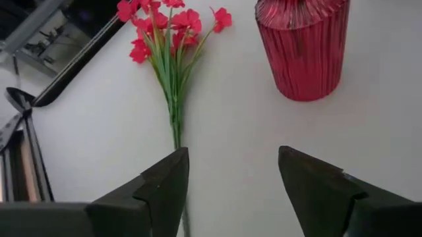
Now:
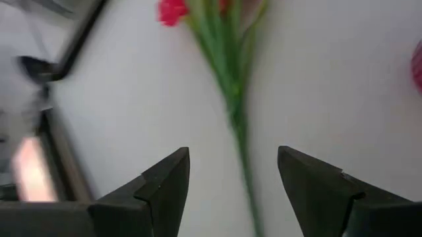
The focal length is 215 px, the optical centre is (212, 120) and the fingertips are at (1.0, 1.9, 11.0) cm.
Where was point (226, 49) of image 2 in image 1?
[173, 78]
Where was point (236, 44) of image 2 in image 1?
[179, 75]
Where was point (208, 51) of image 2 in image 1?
[161, 78]
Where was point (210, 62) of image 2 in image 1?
[161, 87]
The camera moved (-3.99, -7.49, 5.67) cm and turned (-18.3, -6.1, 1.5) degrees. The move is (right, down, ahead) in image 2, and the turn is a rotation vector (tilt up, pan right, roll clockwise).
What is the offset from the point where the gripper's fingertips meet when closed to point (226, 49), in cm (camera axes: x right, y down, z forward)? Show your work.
Same point in image 1: (173, 78)
Lens distortion: small
Without the rotation = (173, 78) rotated by (18.3, 6.1, -1.5) degrees = (191, 1)
Parallax in y = 1 - 49 = -48 px
Pixels from centre = 1 - 120 = -119 px
Depth = (focal length * move down - pixels from centre * move ahead) / parallax = (215 * (-7.49) - (-119) * 5.67) / (-48) = (-1610.35 - (-674.73)) / (-48) = -935.62 / (-48) = 19.5 cm
Right of the camera = (x - centre x) * depth / focal length = (226 - 212) * 19.5 / 215 = 1.3 cm
Down from the camera = (y - centre y) * depth / focal length = (49 - 120) * 19.5 / 215 = -6.4 cm
Offset = (right, down, depth) - fingertips = (1.3, -6.4, 19.5) - (1.0, 1.9, 11.0) = (0.3, -8.3, 8.5) cm
Is that point where the fingertips would close? no
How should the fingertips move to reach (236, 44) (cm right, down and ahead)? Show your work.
Same point in image 1: (179, 75)
Lens distortion: small
Without the rotation = (179, 75) rotated by (18.3, 6.1, -1.5) degrees = (197, -3)
Parallax in y = -3 - 44 = -47 px
Pixels from centre = -3 - 120 = -123 px
Depth = (focal length * move down - pixels from centre * move ahead) / parallax = (215 * (-7.49) - (-123) * 5.67) / (-47) = (-1610.35 - (-697.41)) / (-47) = -912.94 / (-47) = 19.4 cm
Right of the camera = (x - centre x) * depth / focal length = (236 - 212) * 19.4 / 215 = 2.2 cm
Down from the camera = (y - centre y) * depth / focal length = (44 - 120) * 19.4 / 215 = -6.9 cm
Offset = (right, down, depth) - fingertips = (2.2, -6.9, 19.4) - (1.0, 1.9, 11.0) = (1.2, -8.8, 8.4) cm
Is that point where the fingertips would close? no
